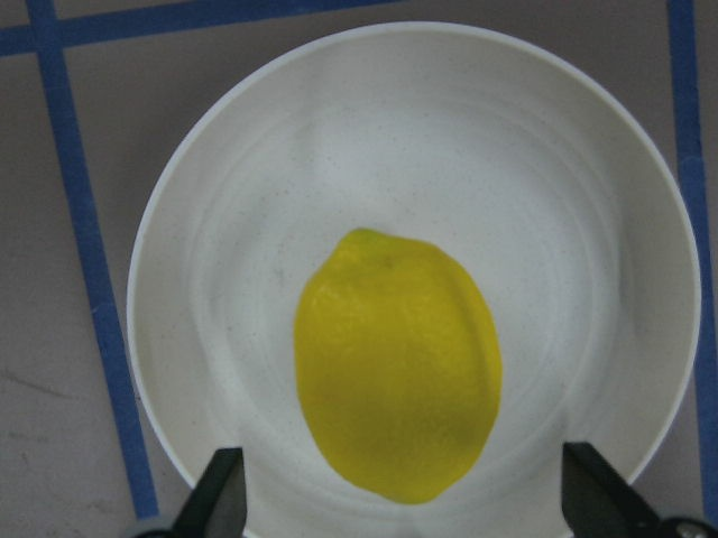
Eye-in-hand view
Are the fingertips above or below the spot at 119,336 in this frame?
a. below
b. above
a. below
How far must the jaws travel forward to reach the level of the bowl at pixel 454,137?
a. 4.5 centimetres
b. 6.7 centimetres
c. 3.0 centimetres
a. 4.5 centimetres
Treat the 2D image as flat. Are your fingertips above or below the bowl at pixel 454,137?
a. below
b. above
a. below
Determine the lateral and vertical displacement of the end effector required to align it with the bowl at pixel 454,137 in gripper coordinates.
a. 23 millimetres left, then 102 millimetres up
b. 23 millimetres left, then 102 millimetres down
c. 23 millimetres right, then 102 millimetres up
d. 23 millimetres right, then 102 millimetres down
c. 23 millimetres right, then 102 millimetres up
